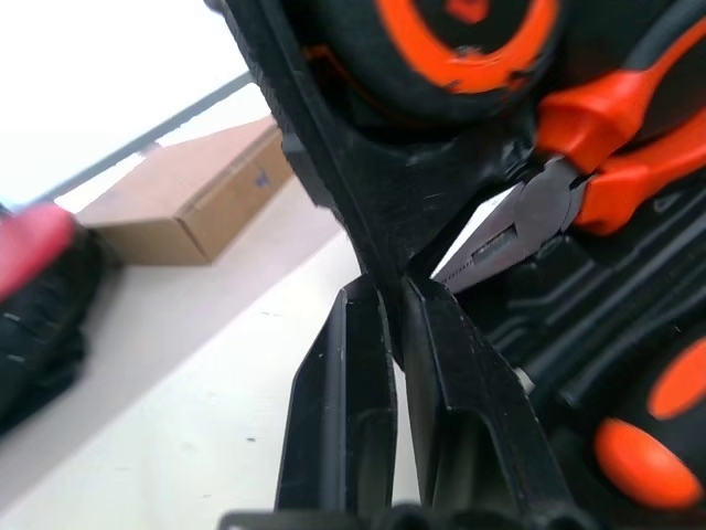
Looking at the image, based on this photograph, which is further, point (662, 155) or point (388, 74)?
point (662, 155)

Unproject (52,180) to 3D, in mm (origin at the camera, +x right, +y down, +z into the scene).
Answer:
(-450, -125, 644)

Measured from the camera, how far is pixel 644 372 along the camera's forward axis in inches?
4.05

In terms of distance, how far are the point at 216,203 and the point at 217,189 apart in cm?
1.2

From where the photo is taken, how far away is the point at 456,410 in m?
0.06

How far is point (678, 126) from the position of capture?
11.0 cm

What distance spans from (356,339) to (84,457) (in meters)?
0.22

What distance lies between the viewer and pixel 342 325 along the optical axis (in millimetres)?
75

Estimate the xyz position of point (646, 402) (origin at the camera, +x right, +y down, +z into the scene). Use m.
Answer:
(0.064, 0.030, 0.093)

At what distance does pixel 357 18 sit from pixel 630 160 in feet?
0.27

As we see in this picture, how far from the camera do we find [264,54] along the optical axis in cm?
6.7

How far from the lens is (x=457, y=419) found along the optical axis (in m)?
0.06

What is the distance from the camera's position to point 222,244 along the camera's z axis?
0.32m

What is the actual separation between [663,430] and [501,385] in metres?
0.05

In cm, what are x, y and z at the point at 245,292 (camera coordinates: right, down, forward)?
(-6.7, 1.7, 27.2)

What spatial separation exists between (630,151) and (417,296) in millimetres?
77

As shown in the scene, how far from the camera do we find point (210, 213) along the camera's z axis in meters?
0.30

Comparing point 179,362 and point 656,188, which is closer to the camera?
point 656,188

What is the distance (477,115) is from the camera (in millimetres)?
89

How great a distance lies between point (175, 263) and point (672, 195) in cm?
31.9

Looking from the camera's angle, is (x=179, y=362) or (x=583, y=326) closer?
(x=583, y=326)

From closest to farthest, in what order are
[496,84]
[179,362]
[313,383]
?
[313,383] → [496,84] → [179,362]

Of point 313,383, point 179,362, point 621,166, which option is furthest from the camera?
point 179,362
